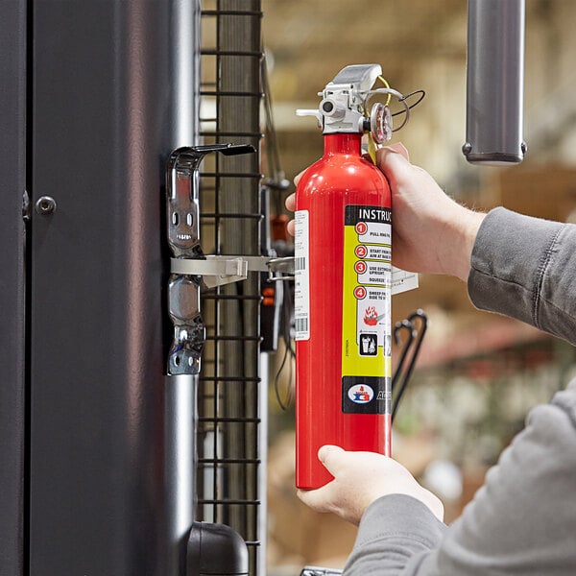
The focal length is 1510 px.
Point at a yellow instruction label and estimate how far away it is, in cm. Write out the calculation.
Pixel: (367, 307)
Edges: (365, 411), (369, 205)
Span in the image = sqrt((369 - 365)^2 + (411 - 205)^2) = 206 px
Physical span ≈ 17.9 cm
Depth = focal length * physical span / span in the image = 1510 * 17.9 / 206 = 131.2 cm
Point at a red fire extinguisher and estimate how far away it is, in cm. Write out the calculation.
Pixel: (344, 280)
Edges: (329, 479), (352, 67)
Span in the image = sqrt((352 - 329)^2 + (479 - 67)^2) = 413 px
Physical span ≈ 35.9 cm
Depth = focal length * physical span / span in the image = 1510 * 35.9 / 413 = 131.3 cm
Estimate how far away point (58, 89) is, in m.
1.332
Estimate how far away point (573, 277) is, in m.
1.358
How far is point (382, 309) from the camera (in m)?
1.324
